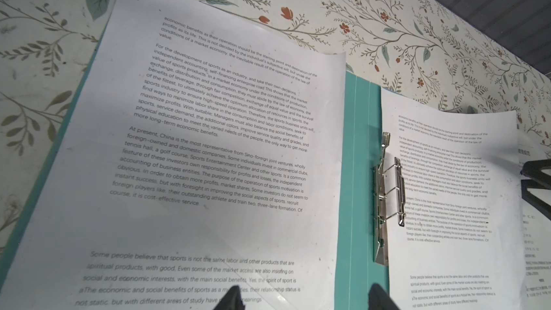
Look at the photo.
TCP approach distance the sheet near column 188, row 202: 0.078 meters
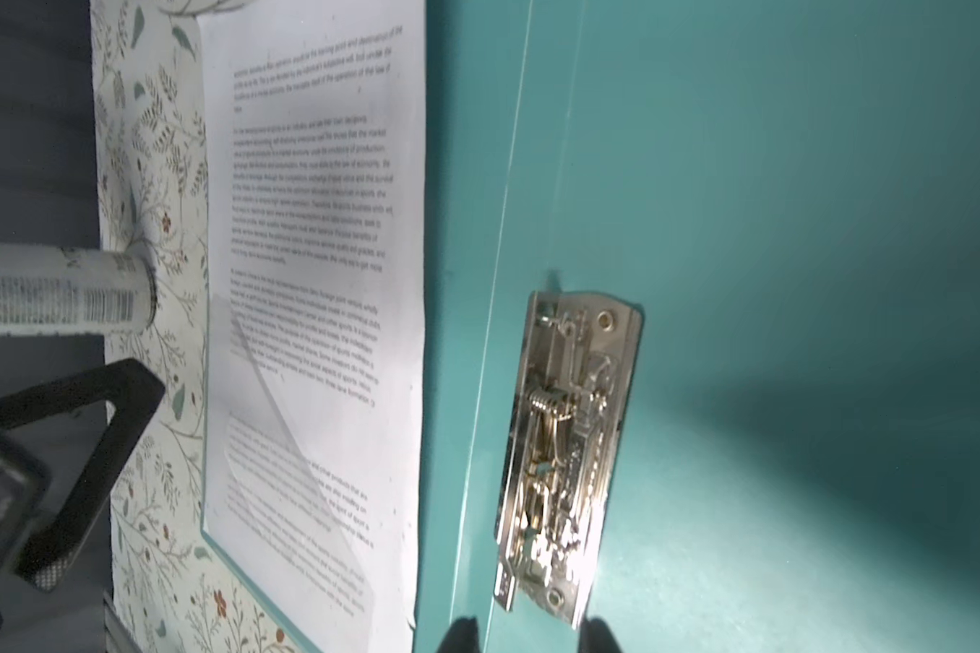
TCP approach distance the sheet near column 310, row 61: 0.198 meters
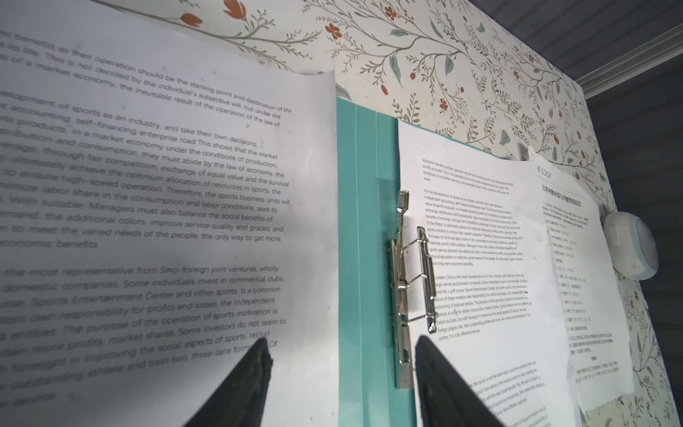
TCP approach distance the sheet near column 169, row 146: 0.072 meters
